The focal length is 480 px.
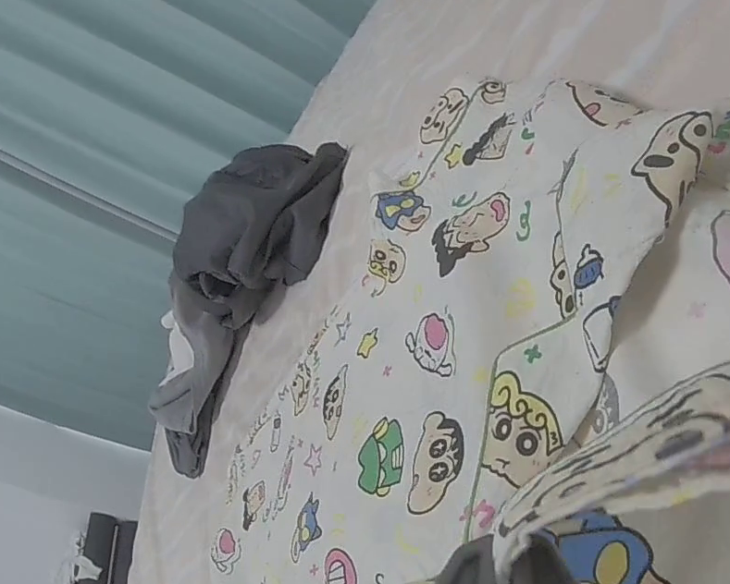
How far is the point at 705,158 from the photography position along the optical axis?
15.2 cm

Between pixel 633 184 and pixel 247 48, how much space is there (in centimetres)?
154.1

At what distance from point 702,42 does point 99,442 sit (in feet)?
10.68

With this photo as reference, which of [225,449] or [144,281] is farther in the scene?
[144,281]

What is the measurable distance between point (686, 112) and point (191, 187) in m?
1.78

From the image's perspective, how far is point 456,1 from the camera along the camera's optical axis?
52.5 cm

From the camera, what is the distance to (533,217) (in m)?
0.24

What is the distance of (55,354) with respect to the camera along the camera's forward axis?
7.236ft

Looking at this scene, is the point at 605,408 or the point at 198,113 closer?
the point at 605,408

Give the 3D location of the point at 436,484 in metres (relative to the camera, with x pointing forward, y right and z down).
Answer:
(0.223, 0.032, 0.094)

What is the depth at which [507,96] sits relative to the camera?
32.0 cm

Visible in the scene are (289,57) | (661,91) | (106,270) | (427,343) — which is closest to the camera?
(661,91)

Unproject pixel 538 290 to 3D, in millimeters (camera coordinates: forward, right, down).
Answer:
(225, 85, -1)

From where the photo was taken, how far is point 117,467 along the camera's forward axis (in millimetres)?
2682

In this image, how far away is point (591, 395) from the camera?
0.552 ft

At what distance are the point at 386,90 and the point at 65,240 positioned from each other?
5.664ft

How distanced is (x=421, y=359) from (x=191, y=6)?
1.50 metres

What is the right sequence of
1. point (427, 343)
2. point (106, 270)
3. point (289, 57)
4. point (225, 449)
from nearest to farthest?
point (427, 343), point (225, 449), point (289, 57), point (106, 270)

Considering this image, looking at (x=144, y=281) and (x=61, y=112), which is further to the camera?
(x=144, y=281)

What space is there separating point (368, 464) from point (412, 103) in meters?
0.37

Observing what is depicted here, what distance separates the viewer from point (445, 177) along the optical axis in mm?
340

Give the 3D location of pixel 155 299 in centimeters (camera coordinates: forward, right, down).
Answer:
(203.5, -89.2, 3.2)

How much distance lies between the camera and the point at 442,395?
0.26 meters
